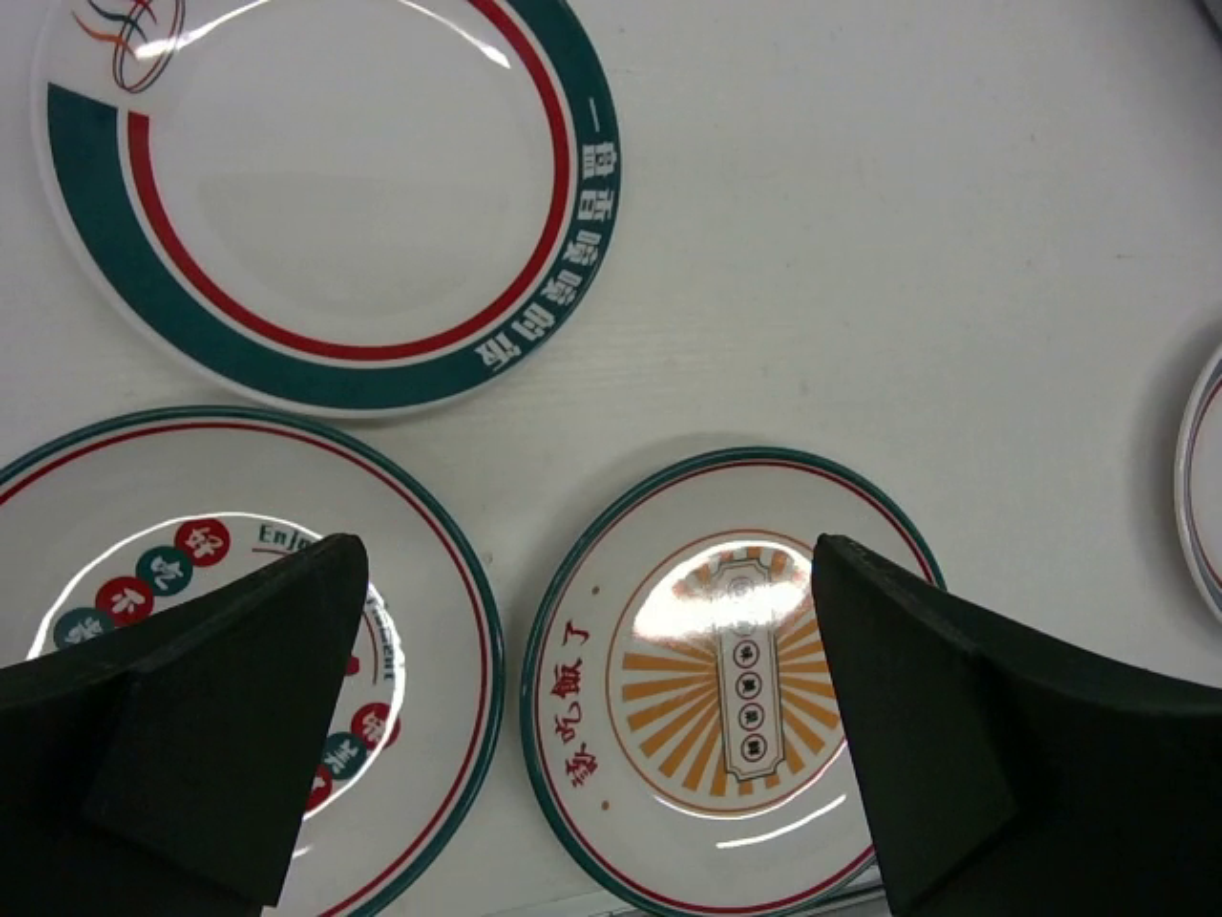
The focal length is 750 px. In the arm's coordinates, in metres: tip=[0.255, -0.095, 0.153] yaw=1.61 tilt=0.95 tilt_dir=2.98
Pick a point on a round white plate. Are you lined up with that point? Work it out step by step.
Round white plate: at (146, 511)
Spot straight below the gripper: (498, 525)
Offset right in the image ≈ -0.124 m
Offset up in the image ≈ 0.007 m
Image right, in the arm's axes = (cos(yaw), sin(yaw)) = (cos(1.61), sin(1.61)) = (-0.039, 0.999)
Image up, in the arm's axes = (-sin(yaw), cos(yaw)) = (-0.999, -0.039)
Move = offset right × image right + offset up × image up = -0.124 × (-0.039, 0.999) + 0.007 × (-0.999, -0.039) = (-0.002, -0.124) m
Target = tip + move = (0.255, -0.095) + (-0.002, -0.124) = (0.253, -0.219) m
Distance to move = √((-0.002)² + (-0.124)²) = 0.124 m
Lined up (within 0.02 m)? 0.124 ≥ 0.02, so no
